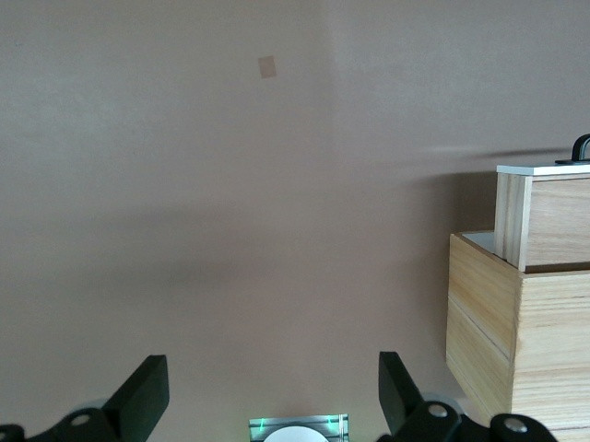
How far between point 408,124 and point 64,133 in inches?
21.45

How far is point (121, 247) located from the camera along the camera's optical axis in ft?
1.997

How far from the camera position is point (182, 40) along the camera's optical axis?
0.531 meters

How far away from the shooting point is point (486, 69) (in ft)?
1.774

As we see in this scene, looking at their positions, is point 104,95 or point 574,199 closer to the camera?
point 574,199

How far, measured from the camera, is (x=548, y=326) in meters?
0.418

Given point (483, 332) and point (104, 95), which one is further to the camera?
point (104, 95)

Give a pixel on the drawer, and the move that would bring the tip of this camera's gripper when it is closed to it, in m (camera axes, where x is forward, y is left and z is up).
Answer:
(553, 216), offset (0.281, -0.332, 0.073)

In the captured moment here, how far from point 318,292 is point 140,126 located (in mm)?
401

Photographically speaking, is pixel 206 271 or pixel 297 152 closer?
pixel 297 152

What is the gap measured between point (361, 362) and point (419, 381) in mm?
120

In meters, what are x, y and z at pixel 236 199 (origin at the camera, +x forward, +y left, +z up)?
(0.589, 0.101, 0.042)

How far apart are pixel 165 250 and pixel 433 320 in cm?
49.1

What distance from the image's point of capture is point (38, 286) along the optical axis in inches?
24.68

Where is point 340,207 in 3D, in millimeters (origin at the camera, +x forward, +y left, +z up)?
(593, -71, 29)

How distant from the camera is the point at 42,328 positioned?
0.646 meters

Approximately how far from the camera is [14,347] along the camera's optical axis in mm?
655

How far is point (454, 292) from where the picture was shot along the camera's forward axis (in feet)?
1.958
